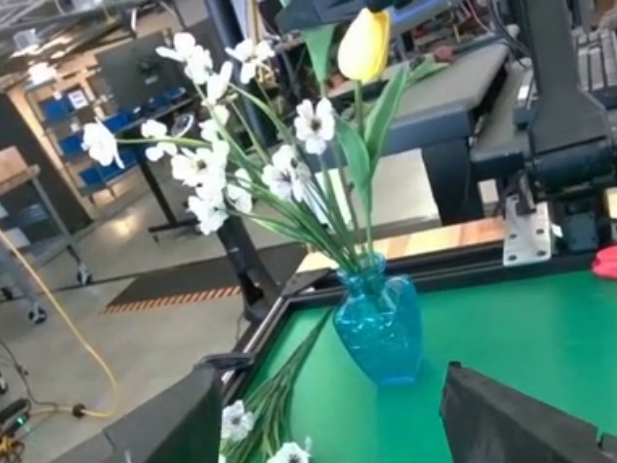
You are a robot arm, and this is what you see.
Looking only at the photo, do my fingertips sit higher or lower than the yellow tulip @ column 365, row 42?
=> In the photo, the fingertips appear lower than the yellow tulip @ column 365, row 42.
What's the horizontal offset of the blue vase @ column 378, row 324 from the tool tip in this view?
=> 6.9 cm to the right, more or less.
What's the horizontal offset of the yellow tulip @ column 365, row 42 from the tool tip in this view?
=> 4.2 cm to the right, more or less.
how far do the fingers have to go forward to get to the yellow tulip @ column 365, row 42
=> About 30.5 cm, forward only.
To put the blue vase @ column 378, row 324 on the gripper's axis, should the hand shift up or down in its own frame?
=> Move down.
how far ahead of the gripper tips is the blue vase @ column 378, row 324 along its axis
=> About 33.6 cm, forward only.
